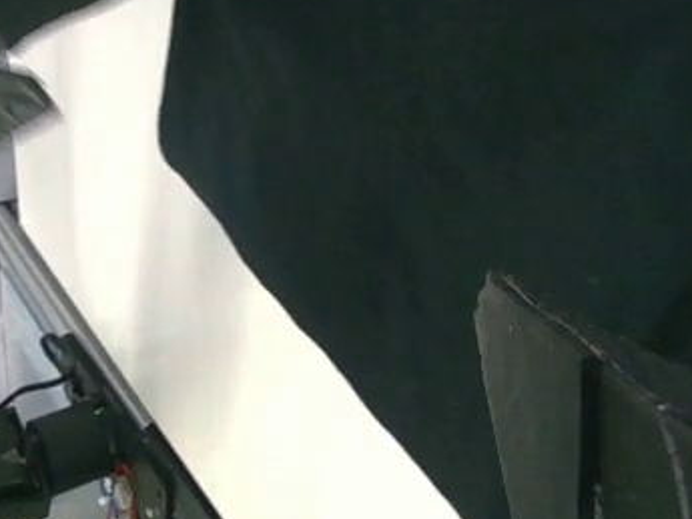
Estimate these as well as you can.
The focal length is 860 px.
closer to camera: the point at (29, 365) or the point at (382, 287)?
the point at (382, 287)
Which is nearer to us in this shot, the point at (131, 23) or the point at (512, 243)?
the point at (512, 243)
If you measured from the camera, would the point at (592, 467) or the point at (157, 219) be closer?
the point at (592, 467)
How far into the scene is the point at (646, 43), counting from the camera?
about 218 mm
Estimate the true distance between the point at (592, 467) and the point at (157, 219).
about 458 mm
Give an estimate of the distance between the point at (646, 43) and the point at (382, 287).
about 133 mm
